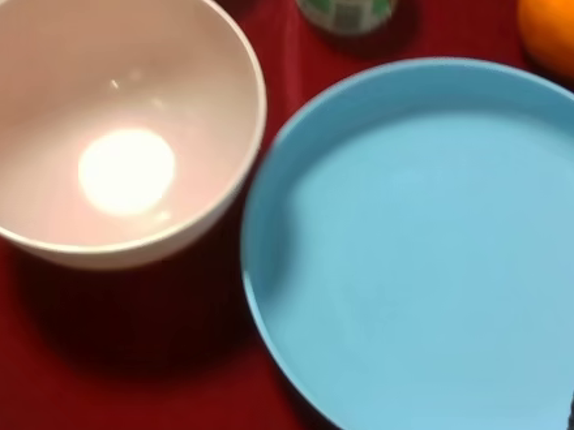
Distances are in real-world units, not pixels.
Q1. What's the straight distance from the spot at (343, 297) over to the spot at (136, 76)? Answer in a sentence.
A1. The spot at (343, 297) and the spot at (136, 76) sit about 15.9 cm from each other.

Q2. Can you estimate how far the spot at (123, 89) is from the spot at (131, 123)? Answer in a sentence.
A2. The distance from the spot at (131, 123) to the spot at (123, 89) is 1.8 cm.

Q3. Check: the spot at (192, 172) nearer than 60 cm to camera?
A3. yes

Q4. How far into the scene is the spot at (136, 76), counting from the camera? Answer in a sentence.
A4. The spot at (136, 76) has a depth from the camera of 41.8 cm.

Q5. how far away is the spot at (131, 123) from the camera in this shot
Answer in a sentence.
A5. The camera is separated from the spot at (131, 123) by 42.4 cm.

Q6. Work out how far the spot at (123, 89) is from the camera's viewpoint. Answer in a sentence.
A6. The distance from the camera to the spot at (123, 89) is 42.2 cm.

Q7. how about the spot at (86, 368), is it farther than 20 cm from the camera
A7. yes

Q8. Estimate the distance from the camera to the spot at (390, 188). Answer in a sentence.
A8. The z-distance from the camera to the spot at (390, 188) is 42.0 cm.

